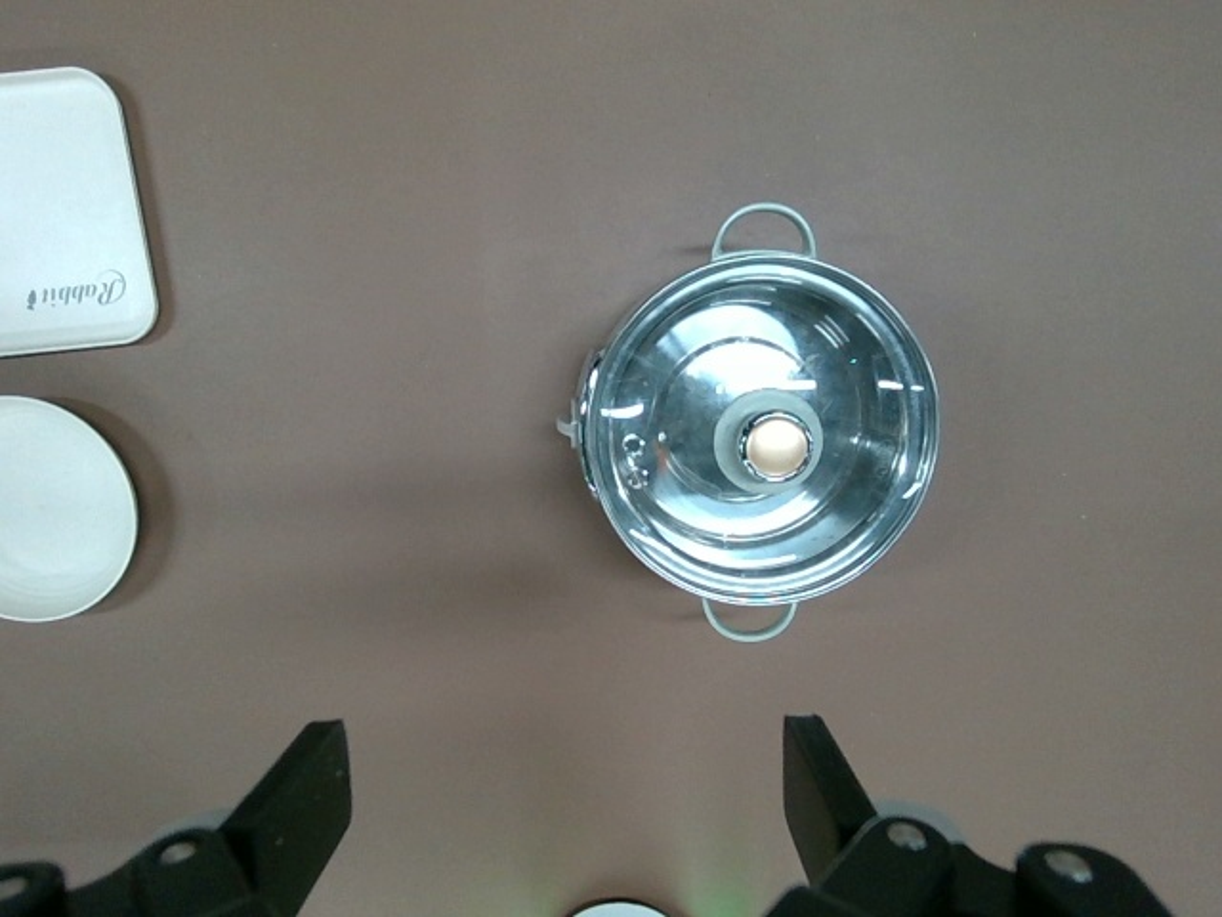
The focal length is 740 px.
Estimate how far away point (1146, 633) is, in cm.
65.6
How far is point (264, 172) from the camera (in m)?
0.608
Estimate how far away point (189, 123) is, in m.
0.602
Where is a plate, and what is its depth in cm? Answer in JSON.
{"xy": [69, 520], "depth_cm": 65.1}
